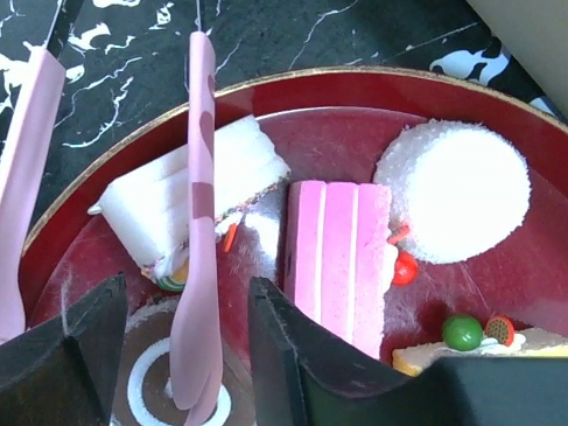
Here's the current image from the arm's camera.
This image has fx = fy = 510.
The camera depth at the spot at (2,27) is 19.8 centimeters.
The camera sees the spot at (373,203) at a depth of 18.9 centimeters.
The spot at (358,68) is at a depth of 19.2 centimeters.
Relative to the camera, the spot at (413,196) sits at a depth of 19.5 centimeters.
The z-distance from the camera to the spot at (532,96) is 23.2 centimeters.
The z-distance from the camera to the spot at (311,248) is 18.7 centimeters.
From where the picture was taken, the spot at (156,371) is about 17.3 centimeters away.
Taking depth into account, the spot at (532,96) and the spot at (358,68) are 8.7 centimeters apart.
